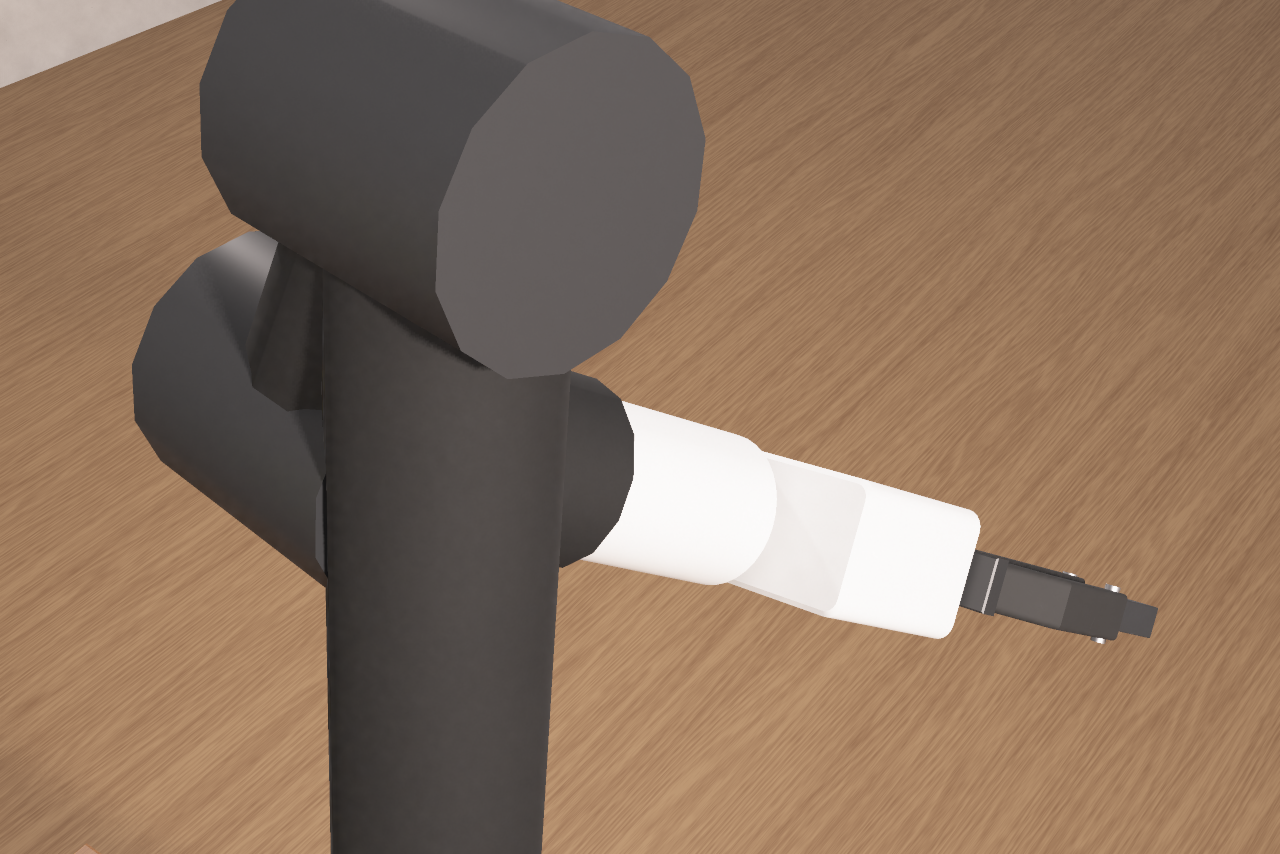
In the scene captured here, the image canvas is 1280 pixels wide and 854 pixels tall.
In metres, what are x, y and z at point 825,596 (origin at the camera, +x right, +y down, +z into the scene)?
(0.048, 0.043, 0.463)

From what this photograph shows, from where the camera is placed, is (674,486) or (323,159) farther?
(674,486)

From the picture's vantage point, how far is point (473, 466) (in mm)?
339

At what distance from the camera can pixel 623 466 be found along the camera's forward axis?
0.43 meters

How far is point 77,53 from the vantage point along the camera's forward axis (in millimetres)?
3260

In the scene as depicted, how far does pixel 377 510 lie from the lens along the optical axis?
1.136 ft

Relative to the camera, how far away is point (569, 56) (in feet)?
0.96

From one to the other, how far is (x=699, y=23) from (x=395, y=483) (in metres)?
2.97

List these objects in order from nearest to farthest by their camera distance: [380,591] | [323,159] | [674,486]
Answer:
[323,159] → [380,591] → [674,486]

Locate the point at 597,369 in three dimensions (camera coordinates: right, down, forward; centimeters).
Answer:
(-5.7, -7.7, 241.8)

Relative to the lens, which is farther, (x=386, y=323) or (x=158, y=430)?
(x=158, y=430)

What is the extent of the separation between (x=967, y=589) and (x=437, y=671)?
0.19 metres

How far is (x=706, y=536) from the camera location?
461 millimetres

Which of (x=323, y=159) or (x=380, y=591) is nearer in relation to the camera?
(x=323, y=159)

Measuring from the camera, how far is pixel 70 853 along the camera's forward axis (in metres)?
1.82

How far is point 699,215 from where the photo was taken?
106.67 inches

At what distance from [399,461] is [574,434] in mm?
89

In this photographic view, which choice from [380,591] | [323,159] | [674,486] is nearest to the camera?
[323,159]

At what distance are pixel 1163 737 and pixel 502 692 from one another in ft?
5.28

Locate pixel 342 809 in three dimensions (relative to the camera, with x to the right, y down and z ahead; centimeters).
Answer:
(-6.5, 8.4, 39.5)

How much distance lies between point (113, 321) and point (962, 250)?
1218 mm

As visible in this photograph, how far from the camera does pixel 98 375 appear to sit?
2.48m

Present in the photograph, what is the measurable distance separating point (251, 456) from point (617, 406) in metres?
0.10
